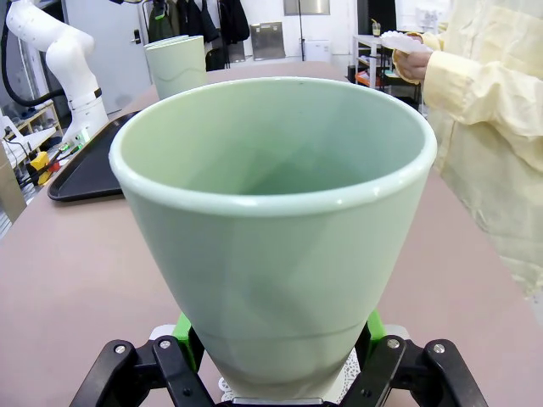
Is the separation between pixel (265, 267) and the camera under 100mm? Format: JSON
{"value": true}
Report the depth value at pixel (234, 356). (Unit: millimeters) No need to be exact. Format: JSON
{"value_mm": 94}
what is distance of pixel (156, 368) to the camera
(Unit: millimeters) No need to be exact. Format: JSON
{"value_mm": 94}
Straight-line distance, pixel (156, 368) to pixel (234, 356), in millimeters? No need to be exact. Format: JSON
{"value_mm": 29}
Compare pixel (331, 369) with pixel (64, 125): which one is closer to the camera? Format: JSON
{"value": "pixel (331, 369)"}
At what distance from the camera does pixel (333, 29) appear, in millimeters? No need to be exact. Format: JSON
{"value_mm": 3564}
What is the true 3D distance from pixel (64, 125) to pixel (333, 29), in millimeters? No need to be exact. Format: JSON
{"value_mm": 4079}
